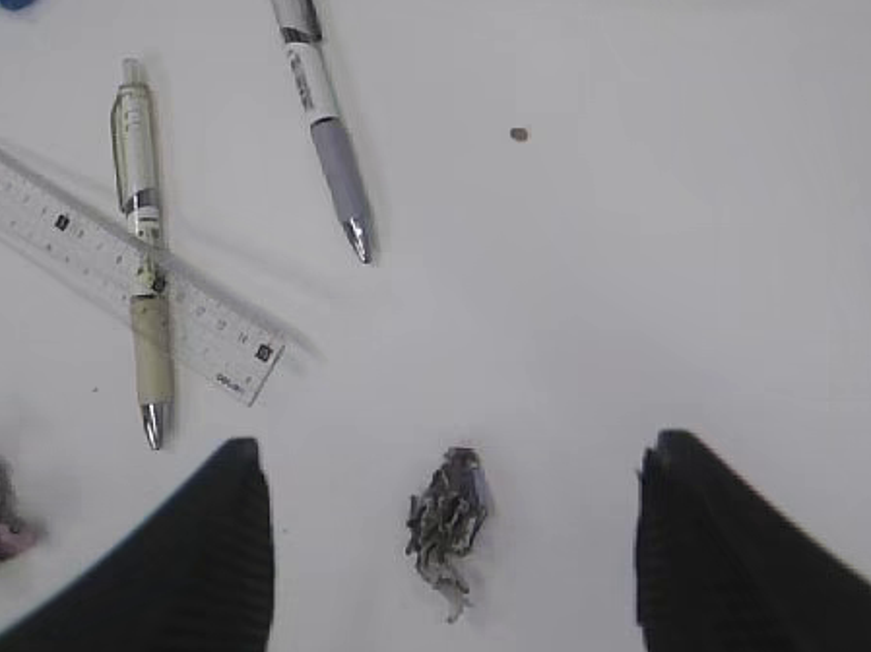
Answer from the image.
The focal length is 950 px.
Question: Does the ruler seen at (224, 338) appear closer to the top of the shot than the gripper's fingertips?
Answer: Yep

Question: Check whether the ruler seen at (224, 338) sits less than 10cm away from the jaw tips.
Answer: Nope

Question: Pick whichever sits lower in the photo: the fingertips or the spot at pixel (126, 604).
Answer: The spot at pixel (126, 604)

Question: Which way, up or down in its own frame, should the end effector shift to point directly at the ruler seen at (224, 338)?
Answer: Down

